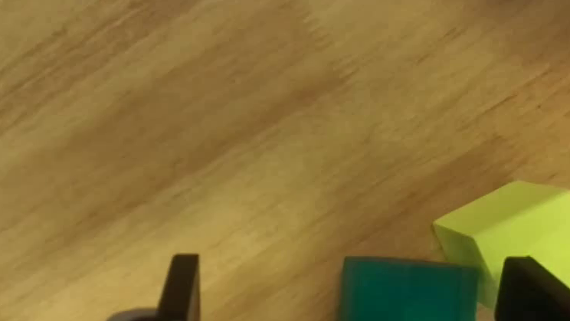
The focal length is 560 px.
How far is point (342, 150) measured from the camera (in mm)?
196

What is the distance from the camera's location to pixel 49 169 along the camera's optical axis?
182 mm

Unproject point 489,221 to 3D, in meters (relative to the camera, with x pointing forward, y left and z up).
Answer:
(0.176, -0.062, -0.019)

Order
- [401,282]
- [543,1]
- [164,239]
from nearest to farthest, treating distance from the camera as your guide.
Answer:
[401,282], [164,239], [543,1]

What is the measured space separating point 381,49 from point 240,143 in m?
0.059

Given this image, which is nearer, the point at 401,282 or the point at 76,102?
the point at 401,282

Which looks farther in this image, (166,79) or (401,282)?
(166,79)

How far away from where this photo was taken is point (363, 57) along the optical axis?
7.91 inches

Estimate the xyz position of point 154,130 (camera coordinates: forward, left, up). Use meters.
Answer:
(0.188, 0.044, 0.010)

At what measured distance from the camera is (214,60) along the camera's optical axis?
194mm

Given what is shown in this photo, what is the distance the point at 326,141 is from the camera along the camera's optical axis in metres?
0.196

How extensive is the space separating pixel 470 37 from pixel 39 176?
156 mm

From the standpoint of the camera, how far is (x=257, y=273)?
0.188m

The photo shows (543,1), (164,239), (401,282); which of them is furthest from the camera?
(543,1)

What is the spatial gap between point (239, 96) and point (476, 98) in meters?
0.083

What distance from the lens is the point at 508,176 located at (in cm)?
20.3

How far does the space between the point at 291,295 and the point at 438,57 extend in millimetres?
97

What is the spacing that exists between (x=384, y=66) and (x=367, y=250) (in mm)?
64

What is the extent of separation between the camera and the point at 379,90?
0.200 m

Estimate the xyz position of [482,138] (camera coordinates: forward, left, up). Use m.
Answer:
(0.203, -0.068, 0.007)

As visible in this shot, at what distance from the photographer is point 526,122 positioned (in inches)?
8.12

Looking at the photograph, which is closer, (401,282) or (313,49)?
(401,282)

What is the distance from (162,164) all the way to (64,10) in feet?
0.200
